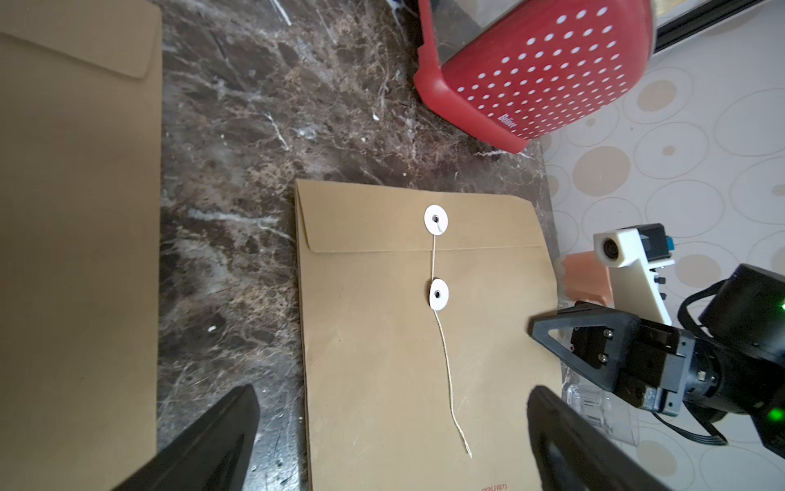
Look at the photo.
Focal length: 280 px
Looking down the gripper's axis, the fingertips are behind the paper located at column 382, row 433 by 5.1 centimeters.
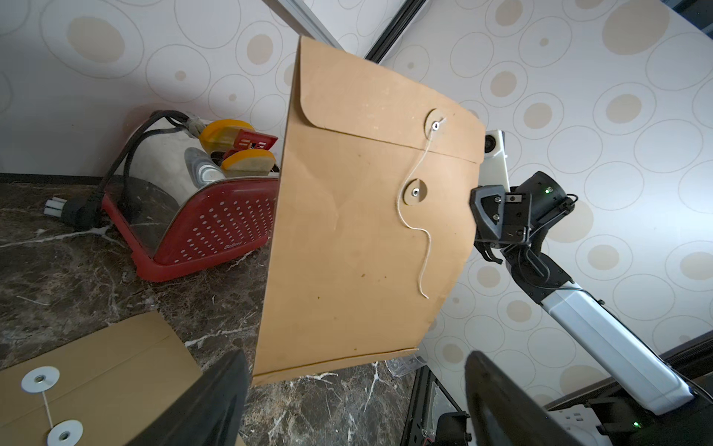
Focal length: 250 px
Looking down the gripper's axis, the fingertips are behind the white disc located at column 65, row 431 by 7.1 centimeters.
